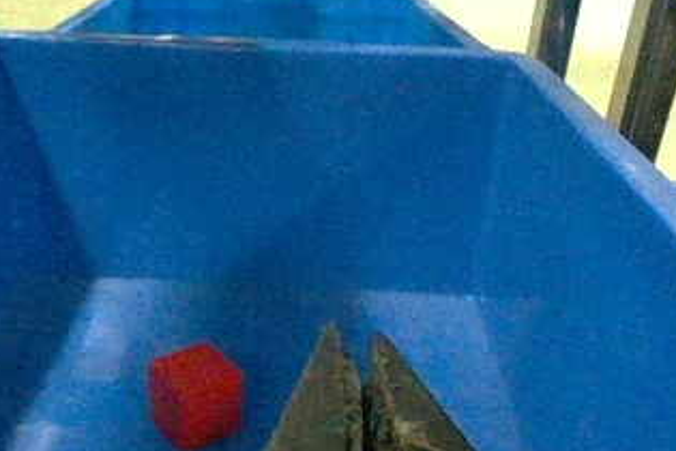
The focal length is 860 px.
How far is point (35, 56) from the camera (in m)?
0.535
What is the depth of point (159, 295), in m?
0.572
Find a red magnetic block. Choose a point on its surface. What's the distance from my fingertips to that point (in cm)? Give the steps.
Where the fingertips would meet: pixel (352, 364), depth ≈ 10.1 cm
Red magnetic block: pixel (194, 383), depth ≈ 42.7 cm
Ahead = object depth − fingertip depth = 42.7 − 10.1 = 32.6 cm
Right of the fingertips ≈ -4.9 cm
Down from the fingertips ≈ 8.3 cm
Total distance = √(ahead² + right² + down²) = √(32.6² + (-4.9)² + 8.3²) = 34.0 cm
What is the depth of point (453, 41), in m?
0.693
